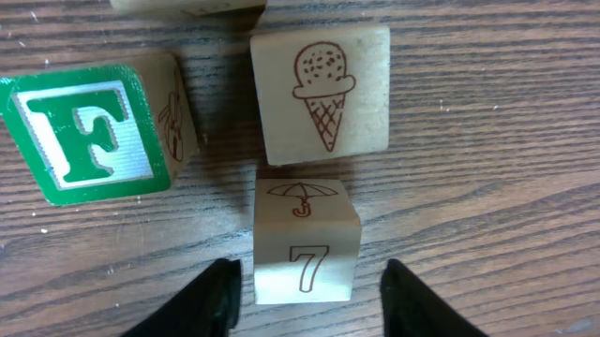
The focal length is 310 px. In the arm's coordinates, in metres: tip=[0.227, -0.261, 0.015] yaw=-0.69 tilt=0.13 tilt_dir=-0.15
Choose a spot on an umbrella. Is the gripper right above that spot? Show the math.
Umbrella: pixel (305, 239)
Going straight down, the gripper lands at: (298, 277)
Offset right in the image ~ 0.001 m
Offset up in the image ~ 0.018 m
Image right, in the arm's axes = (cos(yaw), sin(yaw)) = (cos(-0.69), sin(-0.69)) = (0.771, -0.637)
Image up, in the arm's axes = (-sin(yaw), cos(yaw)) = (0.637, 0.771)
Move = offset right * image right + offset up * image up = 0.001 * (0.771, -0.637) + 0.018 * (0.637, 0.771) = (0.012, 0.013) m
Goal = tip + move = (0.227, -0.261) + (0.012, 0.013) = (0.239, -0.248) m
Distance to move = sqrt(0.012**2 + 0.013**2) = 0.018 m
Lined up (within 0.02 m)? 0.018 < 0.02, so yes
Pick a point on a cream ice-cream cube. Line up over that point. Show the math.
Cream ice-cream cube: pixel (321, 94)
Going straight down, the gripper lands at: (298, 277)
Offset right in the image ~ 0.004 m
Offset up in the image ~ 0.058 m
Image right, in the arm's axes = (cos(yaw), sin(yaw)) = (cos(-0.69), sin(-0.69)) = (0.771, -0.637)
Image up, in the arm's axes = (-sin(yaw), cos(yaw)) = (0.637, 0.771)
Move = offset right * image right + offset up * image up = 0.004 * (0.771, -0.637) + 0.058 * (0.637, 0.771) = (0.040, 0.042) m
Goal = tip + move = (0.227, -0.261) + (0.040, 0.042) = (0.267, -0.219) m
Distance to move = sqrt(0.040**2 + 0.042**2) = 0.058 m
Lined up to begin with (within 0.02 m)? 0.058 >= 0.02, so no
